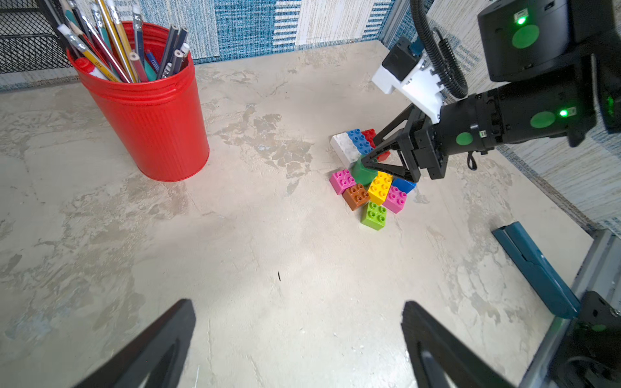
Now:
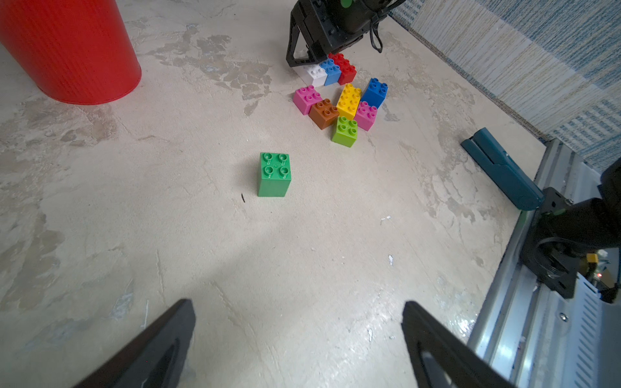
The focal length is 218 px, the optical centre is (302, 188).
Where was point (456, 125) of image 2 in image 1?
[488, 210]
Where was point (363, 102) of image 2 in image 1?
[394, 187]
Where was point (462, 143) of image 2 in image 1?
[493, 231]
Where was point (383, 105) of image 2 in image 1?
[413, 188]
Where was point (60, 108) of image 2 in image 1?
[150, 185]
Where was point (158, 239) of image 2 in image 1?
[210, 309]
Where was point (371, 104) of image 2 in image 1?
[402, 190]
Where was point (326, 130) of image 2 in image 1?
[357, 211]
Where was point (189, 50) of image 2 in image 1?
[247, 130]
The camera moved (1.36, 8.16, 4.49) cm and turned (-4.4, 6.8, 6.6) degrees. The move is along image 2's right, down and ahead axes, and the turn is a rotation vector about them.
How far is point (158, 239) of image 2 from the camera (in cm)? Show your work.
Same point in image 1: (210, 309)
Lens distortion: small, but non-square pixels can throw off triangulation
Depth by eye ≈ 20.5 cm
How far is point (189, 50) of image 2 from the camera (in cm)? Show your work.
Same point in image 1: (247, 130)
Lens distortion: small, but non-square pixels can throw off triangulation
Depth by eye ≈ 33.0 cm
